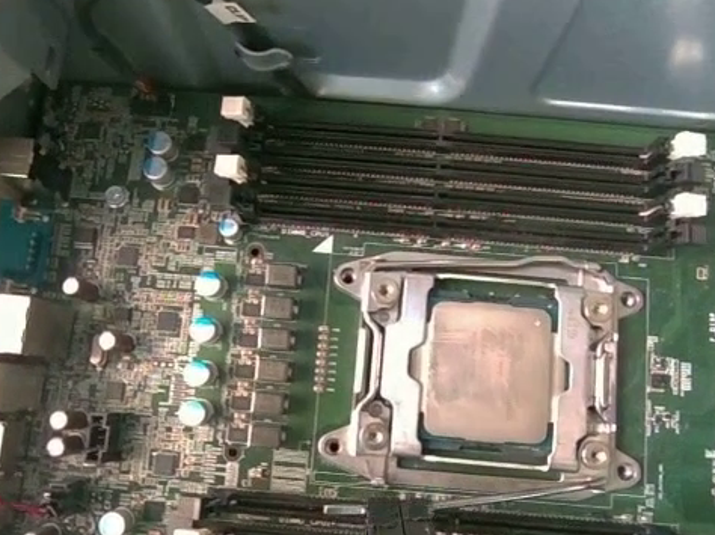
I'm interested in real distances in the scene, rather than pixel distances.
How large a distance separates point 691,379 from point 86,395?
0.651 ft

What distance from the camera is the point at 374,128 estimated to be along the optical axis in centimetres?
21.0

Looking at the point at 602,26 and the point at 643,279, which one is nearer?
the point at 602,26

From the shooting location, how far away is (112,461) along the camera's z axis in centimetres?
18.6

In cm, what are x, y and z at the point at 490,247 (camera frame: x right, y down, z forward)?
(4.5, -0.6, 20.2)

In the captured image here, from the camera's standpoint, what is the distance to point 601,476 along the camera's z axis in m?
0.183

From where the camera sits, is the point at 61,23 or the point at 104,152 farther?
the point at 104,152

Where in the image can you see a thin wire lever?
(521, 496)

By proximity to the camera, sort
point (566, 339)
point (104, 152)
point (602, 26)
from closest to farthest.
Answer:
1. point (602, 26)
2. point (566, 339)
3. point (104, 152)

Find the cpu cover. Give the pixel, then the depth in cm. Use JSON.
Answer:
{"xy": [394, 341], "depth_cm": 19.1}

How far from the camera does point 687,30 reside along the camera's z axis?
0.163 m

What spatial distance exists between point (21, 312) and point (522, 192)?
16.1cm

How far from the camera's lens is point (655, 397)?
193 millimetres

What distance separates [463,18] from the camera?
0.559ft

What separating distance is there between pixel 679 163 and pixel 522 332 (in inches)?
2.93

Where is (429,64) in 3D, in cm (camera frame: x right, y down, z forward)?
(2.3, -6.6, 19.7)

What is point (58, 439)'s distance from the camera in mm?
179

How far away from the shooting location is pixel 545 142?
0.680ft
